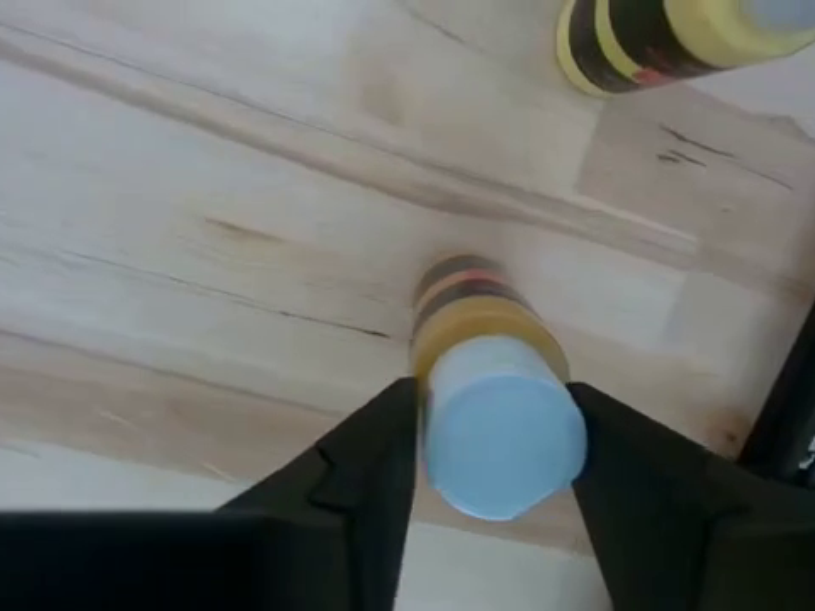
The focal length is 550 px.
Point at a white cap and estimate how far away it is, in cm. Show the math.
Pixel: (506, 438)
Opposite edges: (427, 467), (563, 384)
Size in pixels = sqrt((563 - 427)**2 + (467 - 384)**2) = 159 px
Actual size ~ 2.7 cm
Distance from the camera = focal length * actual size / size in pixels = 550 * 2.7 / 159 = 9.3 cm
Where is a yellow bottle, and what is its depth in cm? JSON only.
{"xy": [635, 43], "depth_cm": 12.5}
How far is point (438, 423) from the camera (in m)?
0.091
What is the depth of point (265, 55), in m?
0.158
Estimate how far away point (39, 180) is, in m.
0.158
